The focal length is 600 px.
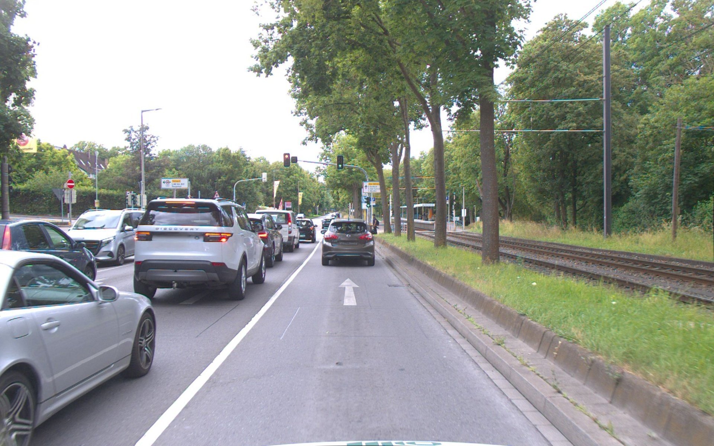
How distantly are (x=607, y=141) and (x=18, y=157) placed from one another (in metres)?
27.4

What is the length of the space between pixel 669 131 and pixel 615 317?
27229mm

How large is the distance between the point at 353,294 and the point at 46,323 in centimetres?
859

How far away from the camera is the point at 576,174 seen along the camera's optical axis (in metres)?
41.9

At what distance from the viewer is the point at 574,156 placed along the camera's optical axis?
37.7 m

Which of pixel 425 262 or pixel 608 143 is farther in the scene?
pixel 608 143

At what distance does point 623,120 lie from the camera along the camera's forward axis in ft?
121

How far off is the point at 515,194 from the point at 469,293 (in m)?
53.5

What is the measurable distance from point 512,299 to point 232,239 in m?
5.19

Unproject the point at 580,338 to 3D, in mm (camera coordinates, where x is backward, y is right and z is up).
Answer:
(-5684, 2058, -1075)

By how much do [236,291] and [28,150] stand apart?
16.9 meters

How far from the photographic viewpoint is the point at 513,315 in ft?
25.0

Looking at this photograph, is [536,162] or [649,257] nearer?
[649,257]

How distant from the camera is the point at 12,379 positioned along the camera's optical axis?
3.58 metres

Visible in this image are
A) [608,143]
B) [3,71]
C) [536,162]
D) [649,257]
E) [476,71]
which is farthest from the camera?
[536,162]

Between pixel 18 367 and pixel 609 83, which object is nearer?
pixel 18 367

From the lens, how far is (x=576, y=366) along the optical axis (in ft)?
18.0

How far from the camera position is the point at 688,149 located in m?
29.0

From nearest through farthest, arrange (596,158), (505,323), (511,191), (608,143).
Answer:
(505,323) < (608,143) < (596,158) < (511,191)

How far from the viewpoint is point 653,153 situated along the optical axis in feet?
102

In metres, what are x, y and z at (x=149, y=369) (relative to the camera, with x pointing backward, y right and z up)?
(-5.87, -2.08, -1.40)

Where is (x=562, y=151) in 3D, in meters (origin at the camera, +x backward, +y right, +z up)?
(-38.99, 12.92, 4.24)

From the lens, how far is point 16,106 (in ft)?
68.0
